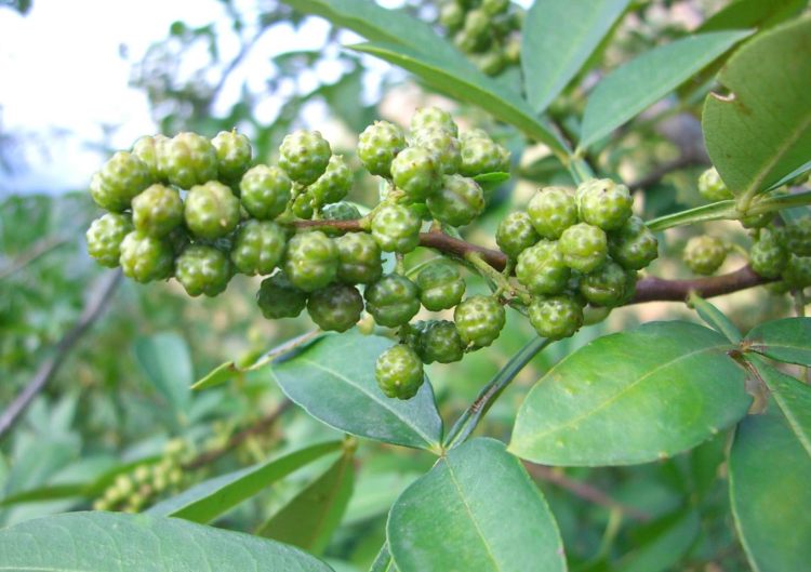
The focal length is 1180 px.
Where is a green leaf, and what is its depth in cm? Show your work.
Pixel: (633, 398)
Edge pixels: (514, 433), (741, 368)
Size in pixels = sqrt((741 - 514)^2 + (433 - 368)^2) = 236 px
True size ≈ 2.3 cm
Depth = focal length * true size / size in pixels = 1180 * 2.3 / 236 = 11.5 cm
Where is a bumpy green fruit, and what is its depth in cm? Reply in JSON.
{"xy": [311, 261], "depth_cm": 11.6}
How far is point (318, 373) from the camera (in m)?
0.147
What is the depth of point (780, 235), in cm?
13.8
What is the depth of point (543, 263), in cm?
12.3
